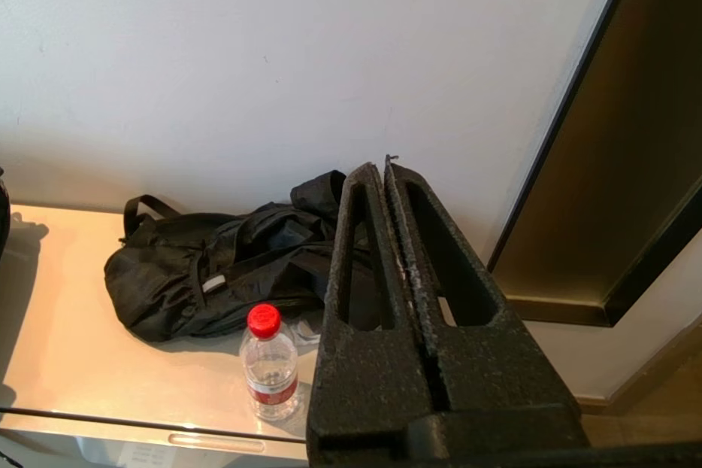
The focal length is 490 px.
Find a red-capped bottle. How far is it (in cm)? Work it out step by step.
Pixel: (268, 350)
Opposite edges: (244, 367), (296, 356)
Apparent size = √((296 - 244)² + (367 - 356)²) = 53 px
True size ≈ 5.8 cm
Distance = focal length × true size / apparent size = 490 × 5.8 / 53 = 53.6 cm
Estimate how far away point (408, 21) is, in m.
0.575
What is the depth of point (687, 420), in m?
1.371
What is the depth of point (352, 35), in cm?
59.7
